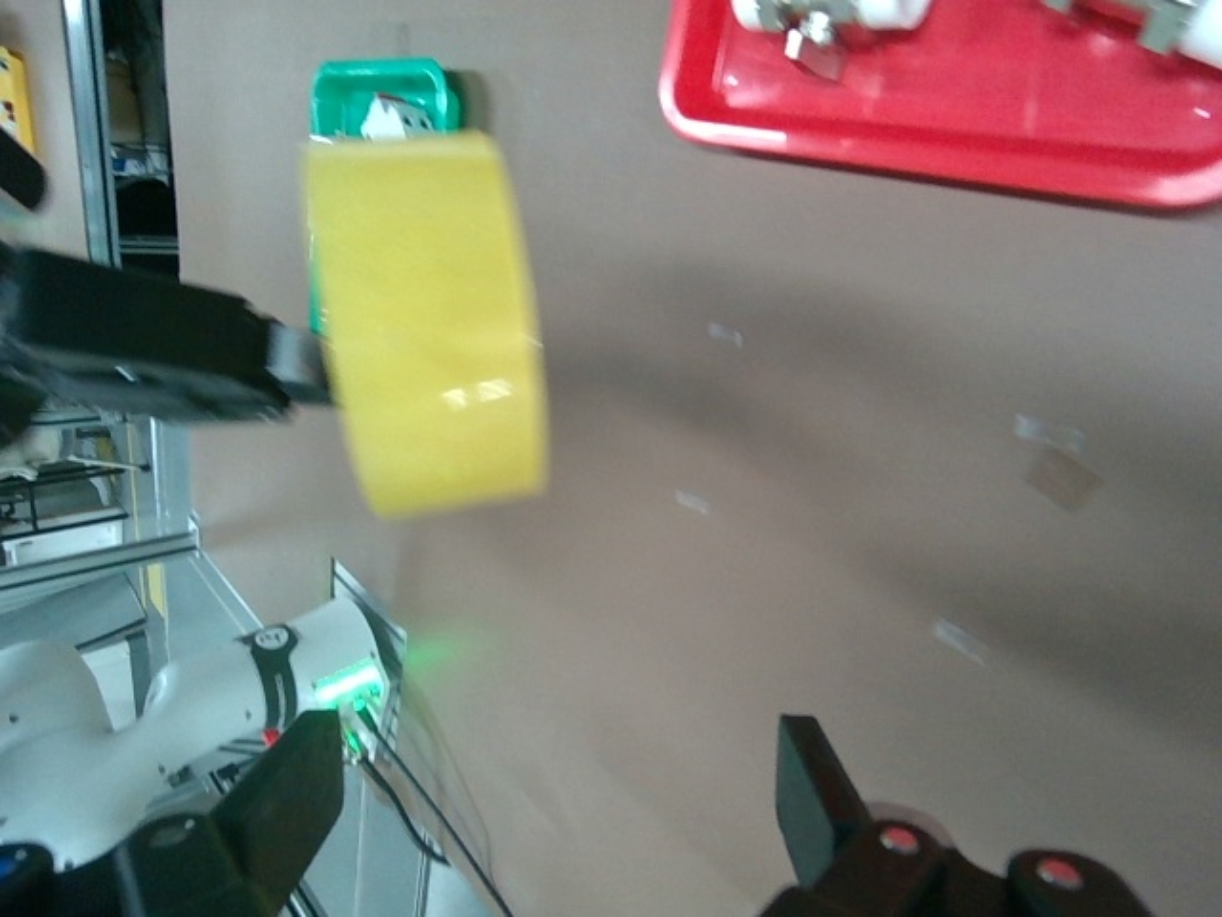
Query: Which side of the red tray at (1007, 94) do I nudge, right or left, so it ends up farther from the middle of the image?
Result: left
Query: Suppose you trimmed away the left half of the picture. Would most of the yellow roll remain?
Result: no
